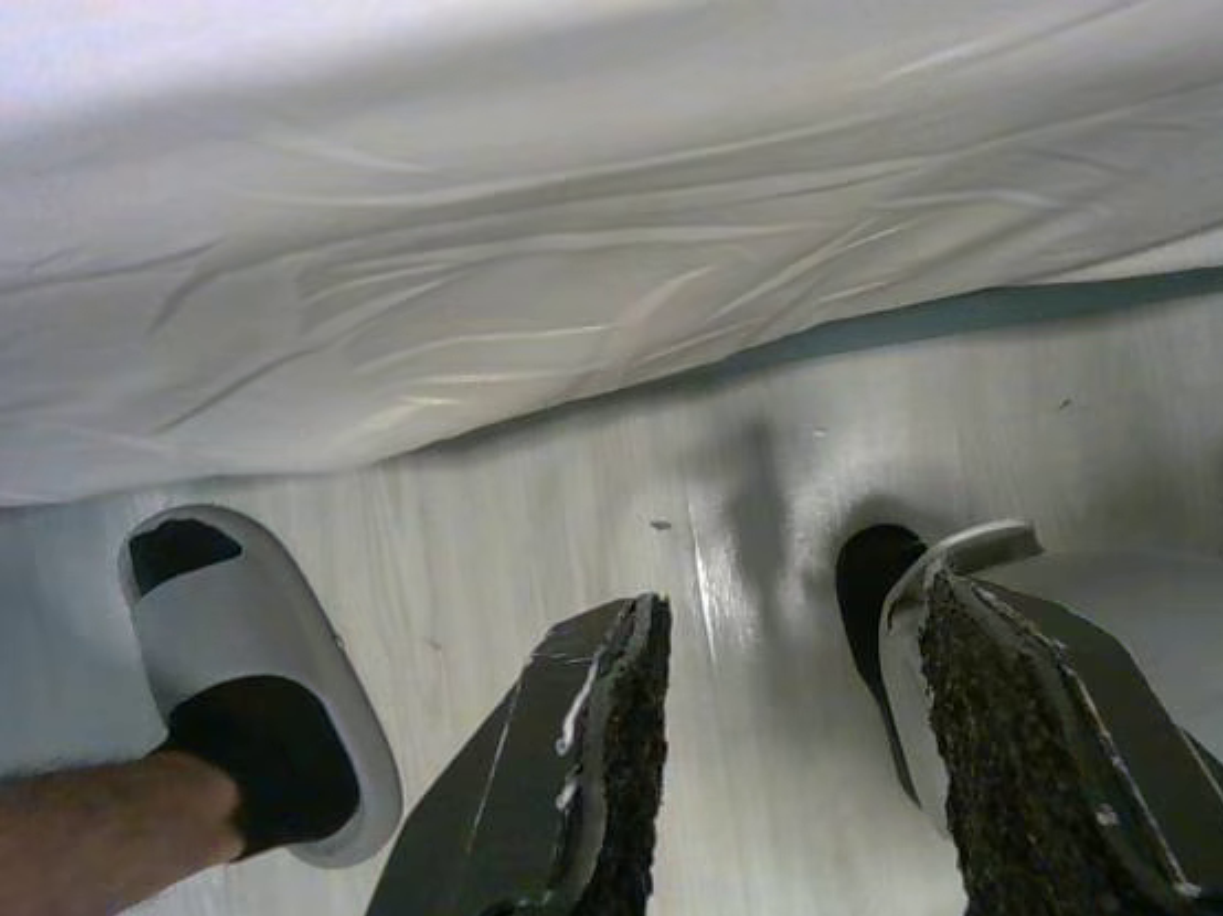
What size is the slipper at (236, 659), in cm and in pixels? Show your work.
Real size ≈ 24.8 cm
Edge pixels: (165, 513), (337, 867)
Size in the image = √((337 − 165)² + (867 − 513)²) = 394 px
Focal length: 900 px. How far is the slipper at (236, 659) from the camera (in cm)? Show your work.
Distance from the camera = focal length × real size ÷ size in the image = 900 × 24.8 ÷ 394 = 56.6 cm
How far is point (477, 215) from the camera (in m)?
0.218
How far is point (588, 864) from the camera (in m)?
0.067
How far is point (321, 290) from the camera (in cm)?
24.7
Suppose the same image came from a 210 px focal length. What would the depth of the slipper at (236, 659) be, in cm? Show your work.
Distance from the camera = focal length × real size ÷ size in the image = 210 × 24.8 ÷ 394 = 13.2 cm
